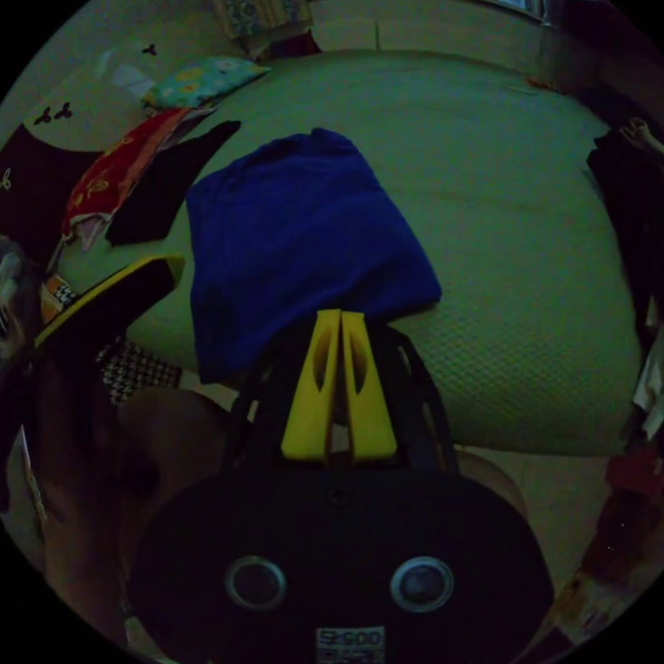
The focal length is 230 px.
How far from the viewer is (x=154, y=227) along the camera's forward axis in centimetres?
59.9

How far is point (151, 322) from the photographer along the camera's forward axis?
50.1 cm

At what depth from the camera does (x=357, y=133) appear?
48.8 centimetres

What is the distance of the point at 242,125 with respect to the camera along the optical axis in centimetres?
70.8

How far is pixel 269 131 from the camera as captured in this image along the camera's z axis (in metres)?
0.61

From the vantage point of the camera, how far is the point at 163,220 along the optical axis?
1.965 ft

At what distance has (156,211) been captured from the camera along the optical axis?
0.62 meters

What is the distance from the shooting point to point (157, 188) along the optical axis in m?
0.66

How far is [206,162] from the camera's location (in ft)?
2.13

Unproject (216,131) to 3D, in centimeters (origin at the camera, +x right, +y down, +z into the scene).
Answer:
(-52.2, -85.8, 70.3)
